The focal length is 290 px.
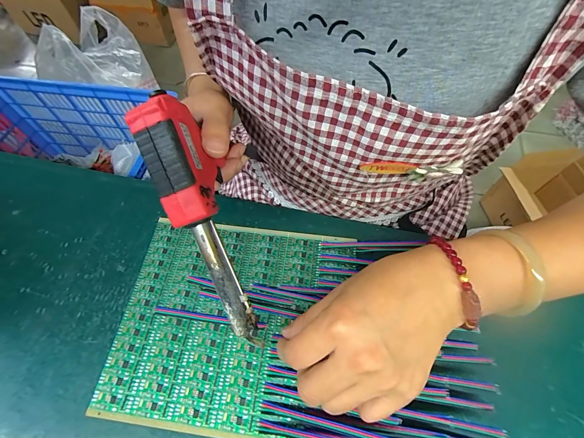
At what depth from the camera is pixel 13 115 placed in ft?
3.289

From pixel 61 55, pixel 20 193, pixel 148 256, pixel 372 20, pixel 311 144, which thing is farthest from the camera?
pixel 61 55

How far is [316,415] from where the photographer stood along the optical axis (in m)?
0.208

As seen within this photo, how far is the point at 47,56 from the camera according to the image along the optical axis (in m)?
1.021

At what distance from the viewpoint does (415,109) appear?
177 mm

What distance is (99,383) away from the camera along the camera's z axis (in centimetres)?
22.3

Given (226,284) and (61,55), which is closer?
(226,284)

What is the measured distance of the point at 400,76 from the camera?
0.178 m

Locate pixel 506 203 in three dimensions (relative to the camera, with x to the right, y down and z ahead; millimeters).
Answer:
(735, -53, 984)

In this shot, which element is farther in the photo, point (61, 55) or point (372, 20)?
point (61, 55)

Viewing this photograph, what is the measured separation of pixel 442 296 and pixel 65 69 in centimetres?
135.9

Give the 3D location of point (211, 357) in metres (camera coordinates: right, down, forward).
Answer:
(-0.064, 0.111, 0.230)

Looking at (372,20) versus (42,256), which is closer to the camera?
(372,20)

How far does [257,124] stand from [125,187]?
0.157 meters

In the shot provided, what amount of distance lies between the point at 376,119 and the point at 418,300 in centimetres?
11.9

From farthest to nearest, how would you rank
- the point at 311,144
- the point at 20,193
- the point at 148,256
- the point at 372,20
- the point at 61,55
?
the point at 61,55, the point at 20,193, the point at 148,256, the point at 311,144, the point at 372,20

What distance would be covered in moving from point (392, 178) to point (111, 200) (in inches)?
11.16

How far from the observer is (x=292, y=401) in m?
0.214

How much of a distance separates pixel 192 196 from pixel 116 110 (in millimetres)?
949

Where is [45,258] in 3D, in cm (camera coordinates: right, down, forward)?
(-23.3, 3.7, 27.1)

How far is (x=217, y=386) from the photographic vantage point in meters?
0.221

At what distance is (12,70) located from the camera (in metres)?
1.580

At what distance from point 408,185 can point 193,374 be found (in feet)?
0.831
